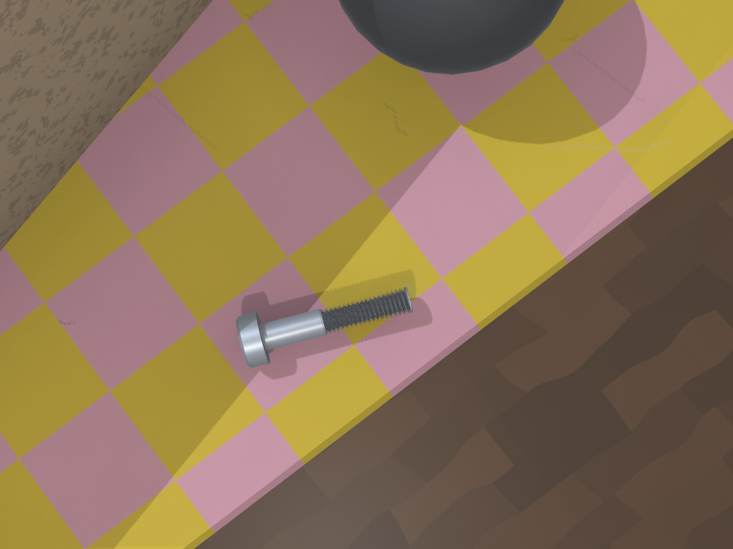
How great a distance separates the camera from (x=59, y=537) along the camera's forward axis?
31.3 centimetres

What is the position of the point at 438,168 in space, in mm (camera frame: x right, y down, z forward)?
(21, -31, 322)

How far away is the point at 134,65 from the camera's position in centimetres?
30.9

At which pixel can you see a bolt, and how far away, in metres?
(311, 325), 0.307 metres

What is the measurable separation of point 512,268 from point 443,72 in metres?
0.063

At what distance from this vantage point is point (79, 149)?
0.318 metres

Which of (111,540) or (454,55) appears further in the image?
(111,540)

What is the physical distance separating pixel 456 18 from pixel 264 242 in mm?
90

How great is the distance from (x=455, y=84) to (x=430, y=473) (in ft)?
2.168

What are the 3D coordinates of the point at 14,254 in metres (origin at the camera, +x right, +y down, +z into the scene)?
(-0.103, -0.006, 0.320)

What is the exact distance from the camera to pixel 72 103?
0.290 meters

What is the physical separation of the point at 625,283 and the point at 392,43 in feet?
2.336

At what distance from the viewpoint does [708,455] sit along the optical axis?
94.5 cm

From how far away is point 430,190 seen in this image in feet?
1.055

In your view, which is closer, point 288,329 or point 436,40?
point 436,40

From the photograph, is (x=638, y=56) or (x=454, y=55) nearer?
(x=454, y=55)

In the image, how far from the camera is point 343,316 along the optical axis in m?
0.308

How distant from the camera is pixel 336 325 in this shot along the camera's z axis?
30.9 centimetres
